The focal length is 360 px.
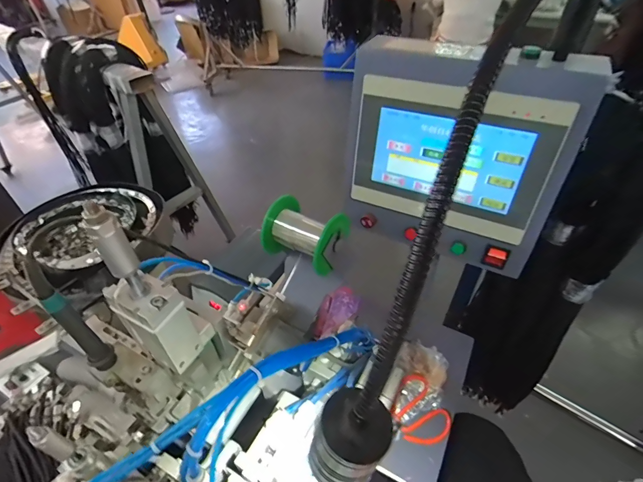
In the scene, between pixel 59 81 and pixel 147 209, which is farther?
pixel 59 81

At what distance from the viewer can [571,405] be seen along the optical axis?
0.958 metres

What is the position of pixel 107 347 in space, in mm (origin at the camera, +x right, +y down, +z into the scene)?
(-199, 99, 330)

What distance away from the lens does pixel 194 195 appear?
1418mm

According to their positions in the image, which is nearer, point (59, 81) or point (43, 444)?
point (43, 444)

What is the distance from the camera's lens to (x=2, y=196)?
157.3 centimetres

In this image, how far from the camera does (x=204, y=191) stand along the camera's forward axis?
144.4 cm

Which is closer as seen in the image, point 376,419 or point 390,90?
point 376,419

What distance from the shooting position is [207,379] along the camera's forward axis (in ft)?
1.171

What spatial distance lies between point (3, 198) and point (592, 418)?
91.21 inches

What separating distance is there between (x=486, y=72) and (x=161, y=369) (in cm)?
35.0

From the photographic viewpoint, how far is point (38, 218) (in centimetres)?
67.9

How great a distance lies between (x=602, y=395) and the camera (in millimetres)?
1446

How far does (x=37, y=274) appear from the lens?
25.9cm

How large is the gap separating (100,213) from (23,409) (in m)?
0.385

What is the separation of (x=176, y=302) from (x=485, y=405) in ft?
3.171

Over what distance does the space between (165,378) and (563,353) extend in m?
1.703

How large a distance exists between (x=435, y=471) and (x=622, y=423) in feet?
4.696

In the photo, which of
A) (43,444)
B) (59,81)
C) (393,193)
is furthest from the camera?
(59,81)

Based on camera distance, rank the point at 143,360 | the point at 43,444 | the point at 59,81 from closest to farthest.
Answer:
the point at 43,444, the point at 143,360, the point at 59,81

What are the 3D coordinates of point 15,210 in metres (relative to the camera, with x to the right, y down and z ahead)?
(-1.383, -0.138, 1.604)

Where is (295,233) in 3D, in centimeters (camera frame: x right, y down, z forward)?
(-2.8, -0.8, 38.4)

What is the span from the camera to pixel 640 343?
1.501m
